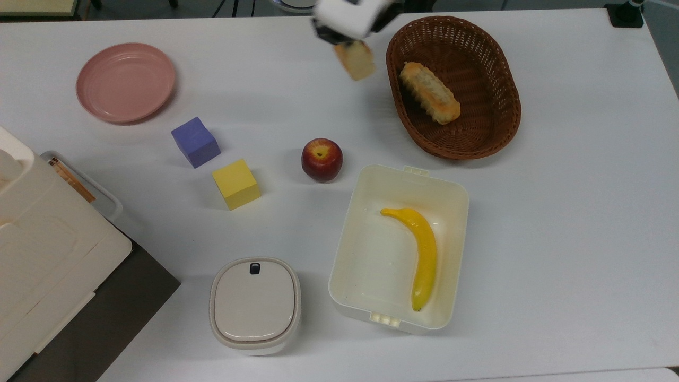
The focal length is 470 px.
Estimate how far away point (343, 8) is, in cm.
51.9
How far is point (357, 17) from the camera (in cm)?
52.0
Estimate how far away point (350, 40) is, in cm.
69.1
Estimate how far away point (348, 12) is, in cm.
51.9
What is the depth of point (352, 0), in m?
0.518
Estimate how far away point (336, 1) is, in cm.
51.9
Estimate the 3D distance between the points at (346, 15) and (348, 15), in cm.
0.2
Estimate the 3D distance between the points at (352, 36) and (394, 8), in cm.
15.9
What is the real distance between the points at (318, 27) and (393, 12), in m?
0.110
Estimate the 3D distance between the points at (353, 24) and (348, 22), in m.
0.006
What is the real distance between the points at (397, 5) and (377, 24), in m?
0.047
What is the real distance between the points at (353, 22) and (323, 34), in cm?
13.1
